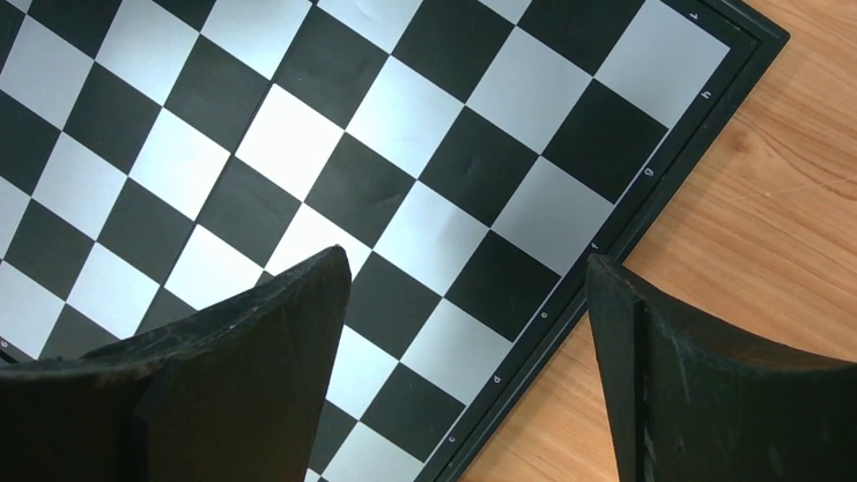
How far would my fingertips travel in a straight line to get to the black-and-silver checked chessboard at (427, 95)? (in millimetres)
approximately 78 millimetres
